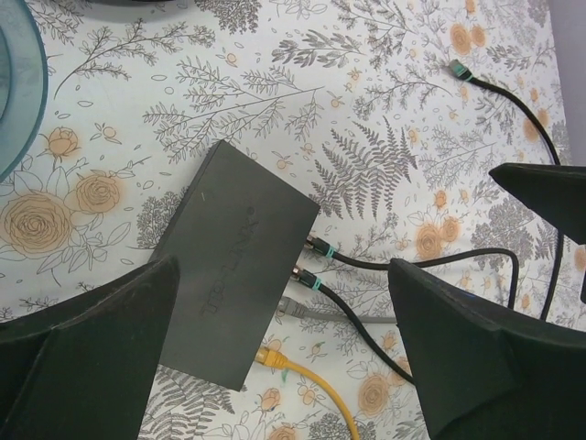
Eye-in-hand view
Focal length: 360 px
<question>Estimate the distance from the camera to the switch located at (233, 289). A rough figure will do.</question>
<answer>About 0.26 meters.</answer>
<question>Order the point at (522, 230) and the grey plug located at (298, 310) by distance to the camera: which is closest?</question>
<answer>The grey plug located at (298, 310).</answer>
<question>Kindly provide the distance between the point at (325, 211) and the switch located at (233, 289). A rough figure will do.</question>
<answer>About 0.12 meters.</answer>
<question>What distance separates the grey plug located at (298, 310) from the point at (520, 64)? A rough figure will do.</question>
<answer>About 0.50 meters.</answer>
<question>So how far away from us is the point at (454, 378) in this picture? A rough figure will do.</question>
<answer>About 0.09 meters.</answer>
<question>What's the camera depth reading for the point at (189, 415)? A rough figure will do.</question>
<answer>About 0.27 meters.</answer>
